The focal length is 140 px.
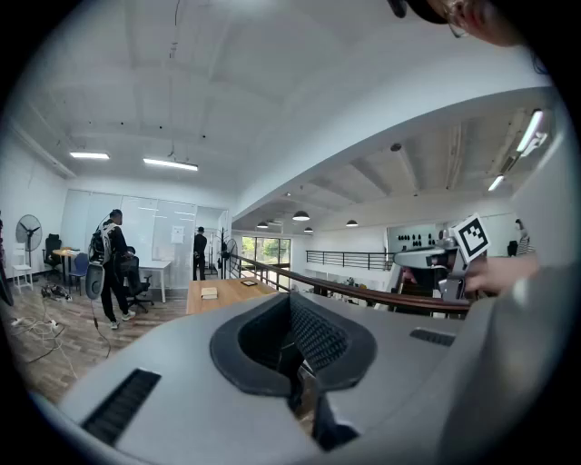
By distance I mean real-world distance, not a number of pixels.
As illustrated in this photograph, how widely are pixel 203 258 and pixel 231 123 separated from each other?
3.499 metres

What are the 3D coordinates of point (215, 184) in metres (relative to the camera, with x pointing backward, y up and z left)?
(-3.739, 1.357, 2.235)

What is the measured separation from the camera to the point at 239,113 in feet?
6.772

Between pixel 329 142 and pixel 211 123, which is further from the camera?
pixel 211 123

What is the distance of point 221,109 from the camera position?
1893 millimetres

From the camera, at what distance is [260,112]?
6.808ft

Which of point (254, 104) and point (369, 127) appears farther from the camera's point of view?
point (254, 104)

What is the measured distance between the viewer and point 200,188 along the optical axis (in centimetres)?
346.1

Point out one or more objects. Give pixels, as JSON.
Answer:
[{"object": "desk", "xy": [223, 292]}]

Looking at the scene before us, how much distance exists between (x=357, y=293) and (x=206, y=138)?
13.129 feet

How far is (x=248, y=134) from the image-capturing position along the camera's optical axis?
8.708ft

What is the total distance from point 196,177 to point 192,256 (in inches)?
89.02

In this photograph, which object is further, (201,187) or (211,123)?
(201,187)

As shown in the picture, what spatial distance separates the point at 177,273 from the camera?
2956 mm

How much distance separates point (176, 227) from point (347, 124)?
4179 mm

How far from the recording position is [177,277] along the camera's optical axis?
294.6 cm

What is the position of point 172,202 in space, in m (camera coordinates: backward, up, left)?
(-2.973, 0.739, 3.154)

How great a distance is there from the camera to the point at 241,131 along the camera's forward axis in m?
2.529
